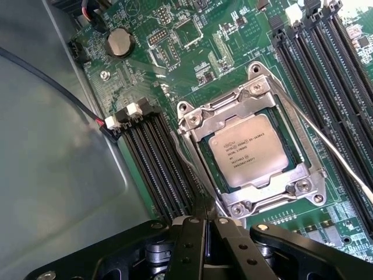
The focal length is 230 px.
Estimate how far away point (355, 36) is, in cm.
13.4
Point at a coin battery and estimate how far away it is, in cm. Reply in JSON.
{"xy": [119, 42], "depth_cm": 17.2}
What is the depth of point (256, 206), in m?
0.155
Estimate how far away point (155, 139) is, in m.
0.173
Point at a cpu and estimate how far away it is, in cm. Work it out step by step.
Position in the image: (249, 150)
Opposite edges: (218, 166), (279, 139)
Span in pixels = √((279 - 218)² + (166 - 139)²) = 67 px
Actual span ≈ 4.3 cm
Depth = focal length × actual span / span in pixels = 230 × 4.3 / 67 = 14.8 cm
